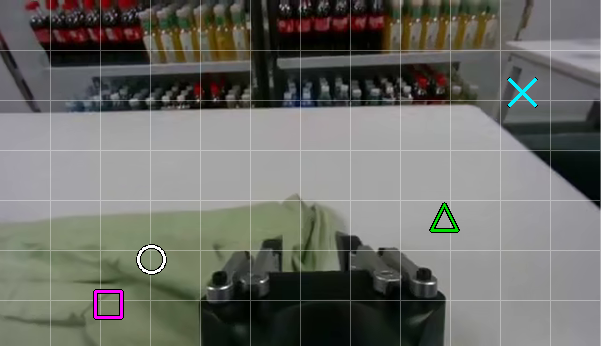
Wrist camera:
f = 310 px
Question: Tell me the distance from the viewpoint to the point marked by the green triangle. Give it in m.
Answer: 0.357

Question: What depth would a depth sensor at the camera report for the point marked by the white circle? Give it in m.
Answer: 0.318

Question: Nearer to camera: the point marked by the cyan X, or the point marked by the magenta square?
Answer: point marked by the magenta square

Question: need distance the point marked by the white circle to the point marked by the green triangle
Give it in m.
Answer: 0.324

